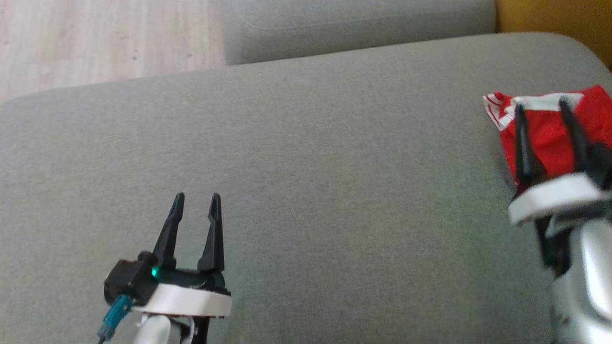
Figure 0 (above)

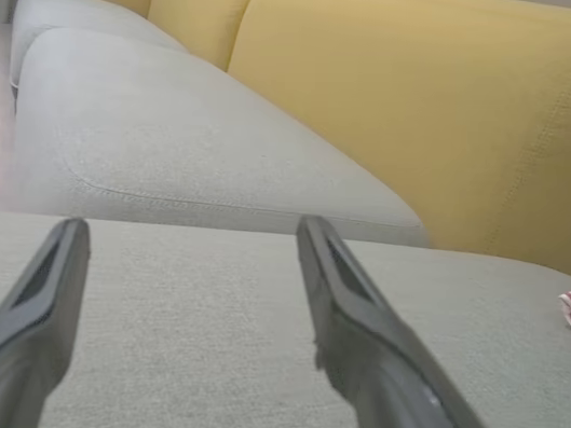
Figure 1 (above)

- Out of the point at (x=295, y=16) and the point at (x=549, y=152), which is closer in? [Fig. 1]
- the point at (x=549, y=152)
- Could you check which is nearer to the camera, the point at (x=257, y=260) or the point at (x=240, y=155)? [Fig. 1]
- the point at (x=257, y=260)
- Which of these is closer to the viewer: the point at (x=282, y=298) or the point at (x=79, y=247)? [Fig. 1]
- the point at (x=79, y=247)
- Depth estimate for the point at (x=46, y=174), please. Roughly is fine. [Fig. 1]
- 611 millimetres
